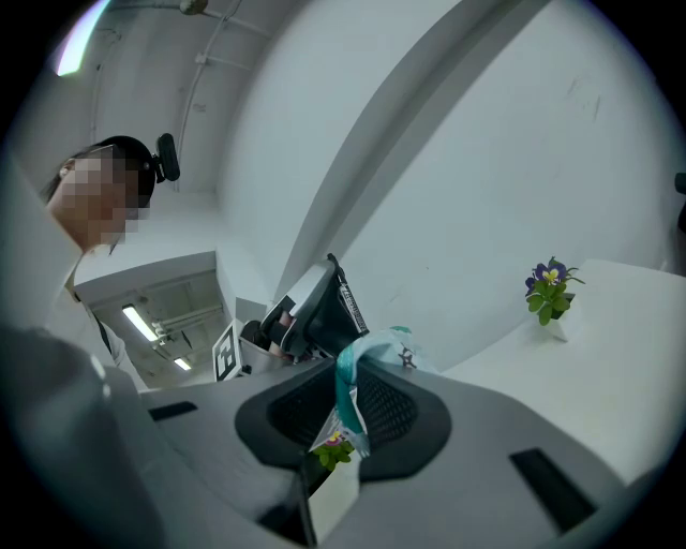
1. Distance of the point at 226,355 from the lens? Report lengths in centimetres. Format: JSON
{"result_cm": 14.0}
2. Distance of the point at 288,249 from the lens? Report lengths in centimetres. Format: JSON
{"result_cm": 70.7}
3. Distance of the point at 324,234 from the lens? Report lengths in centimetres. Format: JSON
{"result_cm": 75.7}
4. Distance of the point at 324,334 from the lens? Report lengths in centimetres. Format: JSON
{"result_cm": 18.0}
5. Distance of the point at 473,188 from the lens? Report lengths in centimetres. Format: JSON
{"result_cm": 36.9}
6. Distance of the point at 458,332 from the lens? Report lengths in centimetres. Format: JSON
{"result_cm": 48.5}
